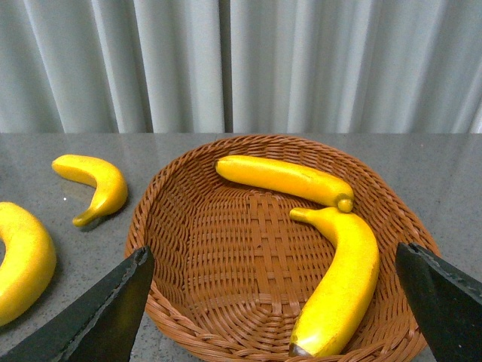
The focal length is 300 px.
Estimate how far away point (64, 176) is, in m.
0.462
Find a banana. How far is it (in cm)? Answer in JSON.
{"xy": [27, 268], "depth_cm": 26.2}
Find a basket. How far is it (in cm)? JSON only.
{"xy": [239, 268], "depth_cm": 29.2}
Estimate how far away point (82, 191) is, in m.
0.434
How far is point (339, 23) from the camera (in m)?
0.563
